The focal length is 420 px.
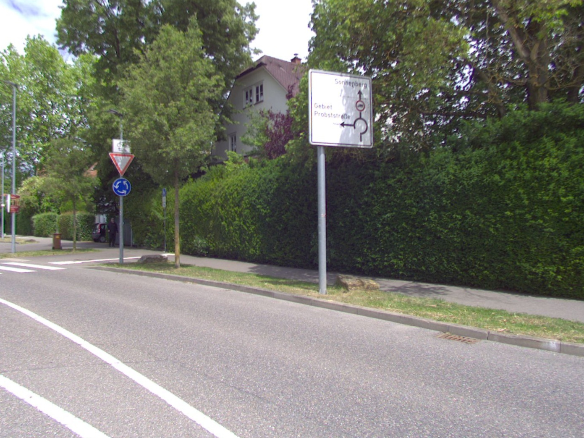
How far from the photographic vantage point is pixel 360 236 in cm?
1213

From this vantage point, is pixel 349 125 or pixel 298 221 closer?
pixel 349 125

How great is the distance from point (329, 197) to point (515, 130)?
4997mm

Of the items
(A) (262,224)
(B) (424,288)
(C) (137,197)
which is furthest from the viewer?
(C) (137,197)

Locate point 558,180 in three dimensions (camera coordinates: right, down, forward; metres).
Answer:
(5.27, -0.74, 8.92)

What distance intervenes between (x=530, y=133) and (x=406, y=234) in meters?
3.50

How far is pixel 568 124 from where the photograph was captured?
30.7 ft

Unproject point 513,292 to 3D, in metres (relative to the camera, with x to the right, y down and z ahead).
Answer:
(4.72, 1.52, 9.56)

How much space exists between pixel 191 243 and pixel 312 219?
781cm

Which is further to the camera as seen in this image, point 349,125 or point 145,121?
point 145,121

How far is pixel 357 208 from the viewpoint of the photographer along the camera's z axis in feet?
39.9

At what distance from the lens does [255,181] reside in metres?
15.7

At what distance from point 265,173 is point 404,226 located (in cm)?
604

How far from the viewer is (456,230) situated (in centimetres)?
1037

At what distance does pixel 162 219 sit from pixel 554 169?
55.0 feet

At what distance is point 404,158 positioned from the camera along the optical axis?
1163 centimetres

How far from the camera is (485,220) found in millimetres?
9847

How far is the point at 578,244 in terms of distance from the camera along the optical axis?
8746mm

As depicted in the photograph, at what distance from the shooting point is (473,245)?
10092mm

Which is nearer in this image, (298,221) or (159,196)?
(298,221)

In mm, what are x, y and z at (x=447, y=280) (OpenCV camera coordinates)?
(3723, 1443, 10570)

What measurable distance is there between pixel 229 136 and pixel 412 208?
18781 millimetres

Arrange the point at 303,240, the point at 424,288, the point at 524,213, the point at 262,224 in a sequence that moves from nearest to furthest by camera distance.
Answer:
the point at 524,213 < the point at 424,288 < the point at 303,240 < the point at 262,224
